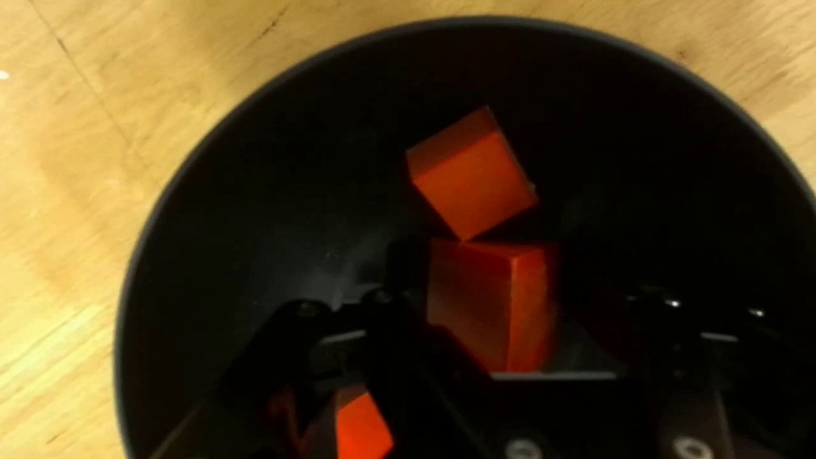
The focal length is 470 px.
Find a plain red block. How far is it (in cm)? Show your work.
Location: (468, 177)
Edge pixels: (442, 131), (495, 225)
Size in the image = sqrt((495 - 442)^2 + (225 - 131)^2) = 108 px
Actual size ≈ 3.4 cm
Distance from the camera = focal length * actual size / size in the image = 470 * 3.4 / 108 = 14.8 cm
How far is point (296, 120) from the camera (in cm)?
12.0
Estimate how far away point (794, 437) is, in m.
0.099
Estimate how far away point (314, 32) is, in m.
0.166
